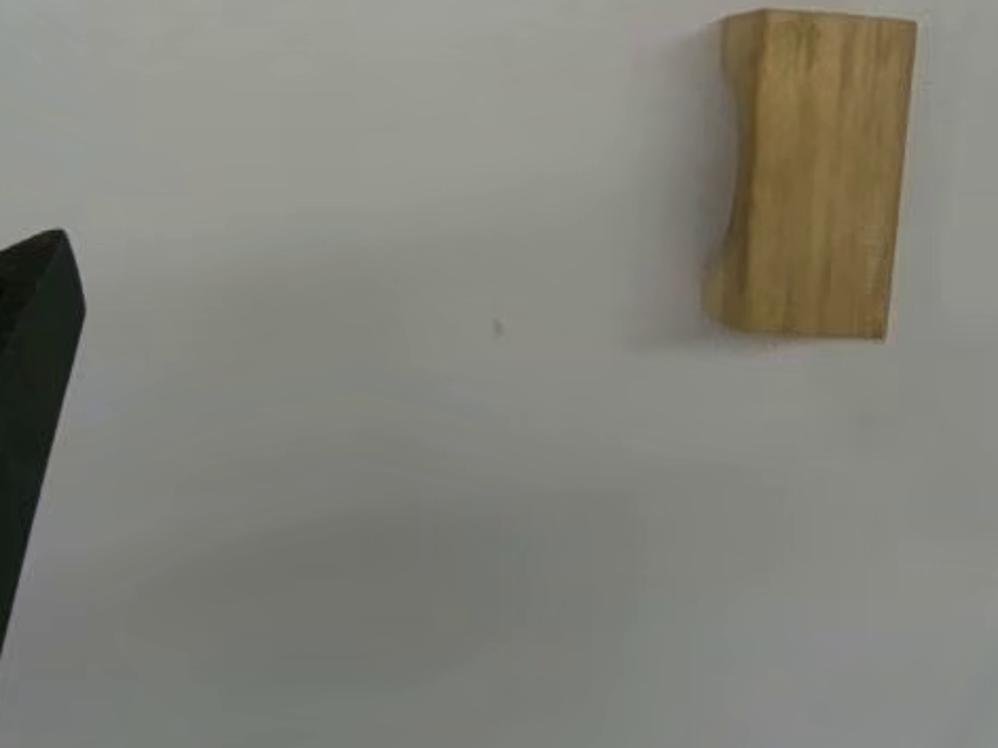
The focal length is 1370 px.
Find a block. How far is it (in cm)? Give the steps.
Position in the image: (817, 64)
Edge pixels: (798, 334), (819, 14)
Size in the image = √((819 - 798)² + (334 - 14)²) = 321 px
Physical size ≈ 5.8 cm
Depth = focal length · physical size / size in the image = 1370 · 5.8 / 321 = 24.8 cm
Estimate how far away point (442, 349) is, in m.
0.277
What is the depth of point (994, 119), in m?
0.282
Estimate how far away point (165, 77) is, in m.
0.261
